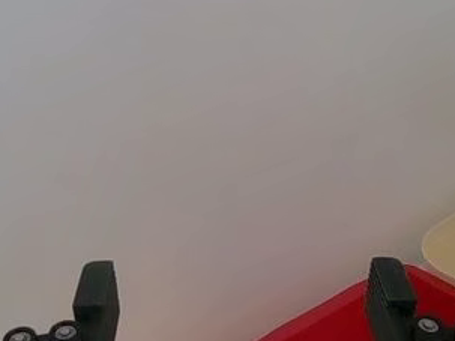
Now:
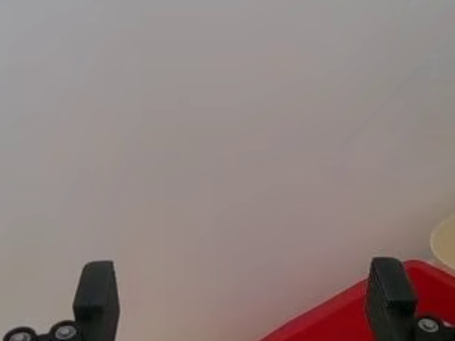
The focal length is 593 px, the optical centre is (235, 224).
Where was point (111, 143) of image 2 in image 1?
[102, 147]
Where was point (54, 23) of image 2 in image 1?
[44, 26]
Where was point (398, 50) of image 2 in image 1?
[390, 54]
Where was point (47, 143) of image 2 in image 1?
[37, 147]
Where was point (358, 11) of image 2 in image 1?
[349, 15]
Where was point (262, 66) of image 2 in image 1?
[253, 70]
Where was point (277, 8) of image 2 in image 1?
[268, 12]
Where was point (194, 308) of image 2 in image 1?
[185, 313]
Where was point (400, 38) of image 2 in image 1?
[391, 42]
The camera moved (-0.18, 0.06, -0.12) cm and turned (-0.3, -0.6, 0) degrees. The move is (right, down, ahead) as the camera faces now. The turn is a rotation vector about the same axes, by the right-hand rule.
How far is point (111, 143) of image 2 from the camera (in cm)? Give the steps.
Same point in image 1: (102, 147)
Lens distortion: small
Corrected for the turn = (102, 147) rotated by (0.3, 0.6, 0) degrees = (108, 144)
Parallax in x = 108 - 111 = -3 px, too small to triangulate
Depth: about 38.3 cm
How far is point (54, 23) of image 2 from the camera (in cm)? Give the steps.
Same point in image 1: (44, 26)
Lens distortion: small
Corrected for the turn = (44, 26) rotated by (0.3, 0.6, 0) degrees = (51, 23)
Parallax in x = 51 - 54 = -3 px, too small to triangulate
Depth: about 33.8 cm
